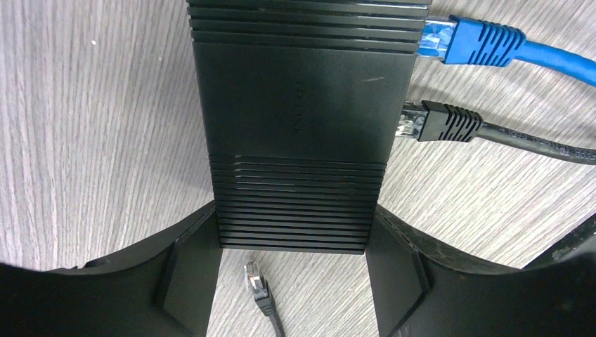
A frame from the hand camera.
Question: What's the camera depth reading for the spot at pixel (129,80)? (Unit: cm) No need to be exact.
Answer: 13 cm.

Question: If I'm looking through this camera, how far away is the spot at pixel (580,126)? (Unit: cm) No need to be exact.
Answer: 13 cm.

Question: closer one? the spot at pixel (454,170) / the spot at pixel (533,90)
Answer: The spot at pixel (533,90).

